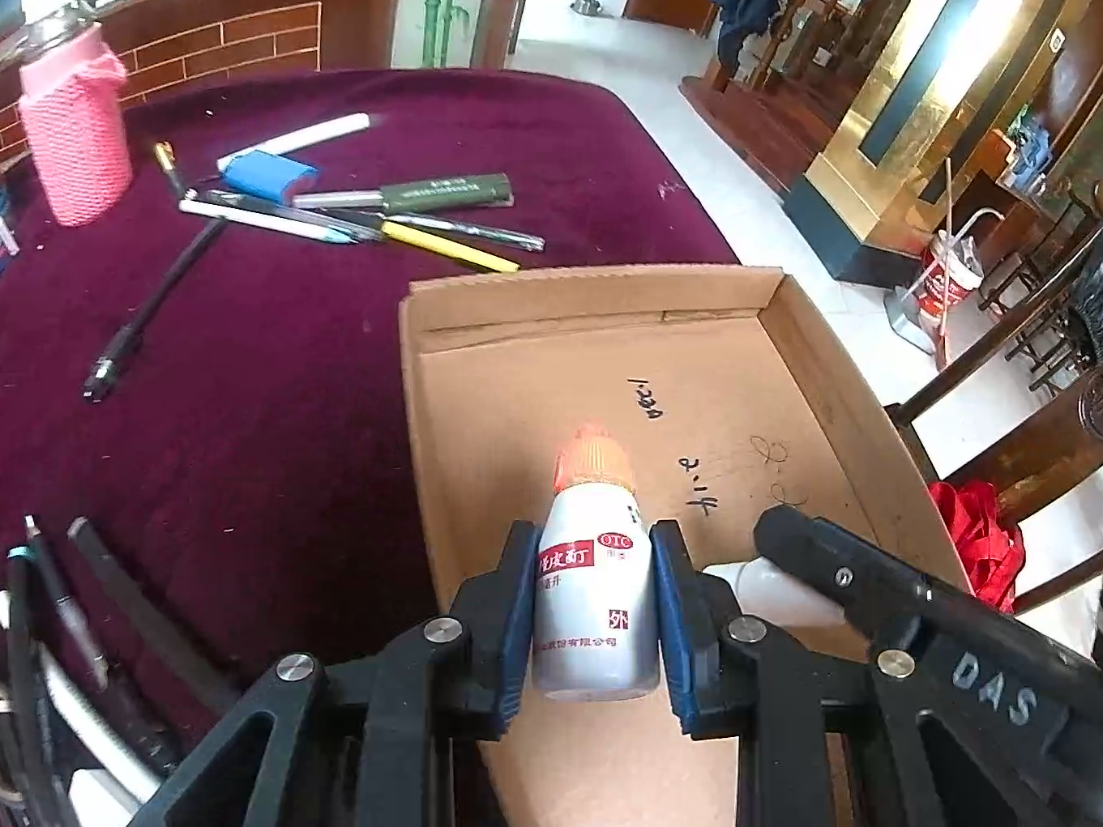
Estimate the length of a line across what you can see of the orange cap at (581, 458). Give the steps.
Actual size ≈ 1.8 cm
Opposite edges: (556, 459), (627, 457)
Size in pixels = √((627 - 556)² + (459 - 457)²) = 71 px
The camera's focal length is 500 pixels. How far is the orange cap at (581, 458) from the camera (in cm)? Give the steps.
Distance from the camera = focal length × actual size / size in pixels = 500 × 1.8 / 71 = 12.7 cm
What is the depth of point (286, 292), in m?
0.225
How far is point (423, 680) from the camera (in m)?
0.065
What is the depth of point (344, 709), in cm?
6.1
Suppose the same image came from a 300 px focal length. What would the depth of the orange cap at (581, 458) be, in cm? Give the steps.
Distance from the camera = focal length × actual size / size in pixels = 300 × 1.8 / 71 = 7.6 cm
